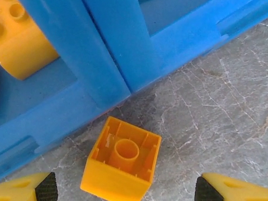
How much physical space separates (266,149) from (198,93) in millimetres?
51

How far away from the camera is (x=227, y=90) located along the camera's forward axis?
0.141 meters

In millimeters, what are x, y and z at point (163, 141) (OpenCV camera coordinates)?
(17, 24, 139)

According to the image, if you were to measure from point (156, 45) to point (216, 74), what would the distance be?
0.070 m

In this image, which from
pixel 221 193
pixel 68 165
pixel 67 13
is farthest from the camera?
pixel 68 165

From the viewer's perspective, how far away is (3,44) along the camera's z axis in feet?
0.389

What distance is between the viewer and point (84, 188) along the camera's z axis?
12.2cm

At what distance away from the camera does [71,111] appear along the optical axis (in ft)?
0.273

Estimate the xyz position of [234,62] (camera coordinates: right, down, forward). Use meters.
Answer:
(0.060, -0.023, 0.142)

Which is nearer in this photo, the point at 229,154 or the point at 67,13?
the point at 67,13

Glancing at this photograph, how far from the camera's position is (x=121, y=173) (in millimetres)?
107

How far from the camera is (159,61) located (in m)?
0.085

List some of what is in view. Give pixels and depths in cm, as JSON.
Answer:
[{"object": "upside-down orange lego", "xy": [121, 162], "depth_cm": 11.5}]

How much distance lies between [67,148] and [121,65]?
0.084 metres

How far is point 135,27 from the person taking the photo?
6.5 cm

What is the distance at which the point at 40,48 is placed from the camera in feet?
0.407

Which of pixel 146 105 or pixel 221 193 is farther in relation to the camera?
pixel 146 105

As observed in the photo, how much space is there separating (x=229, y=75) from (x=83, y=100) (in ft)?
0.315
